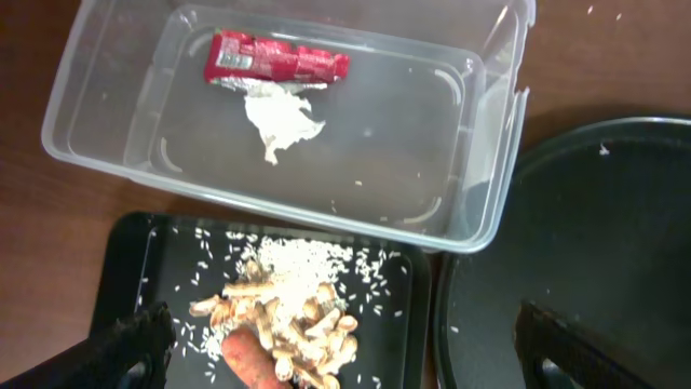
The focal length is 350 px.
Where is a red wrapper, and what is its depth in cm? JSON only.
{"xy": [279, 63], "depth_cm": 33.9}
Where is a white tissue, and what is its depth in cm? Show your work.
Location: (280, 117)
Edges: (255, 87), (295, 142)
Span in the image = √((295 - 255)² + (142 - 87)²) = 68 px
Physical span ≈ 5.8 cm
Depth = focal length · physical span / span in the image = 350 · 5.8 / 68 = 29.9 cm
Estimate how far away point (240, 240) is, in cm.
32.7
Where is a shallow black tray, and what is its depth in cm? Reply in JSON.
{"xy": [141, 259], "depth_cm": 33.0}
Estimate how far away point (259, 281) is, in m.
0.32
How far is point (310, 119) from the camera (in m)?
0.30
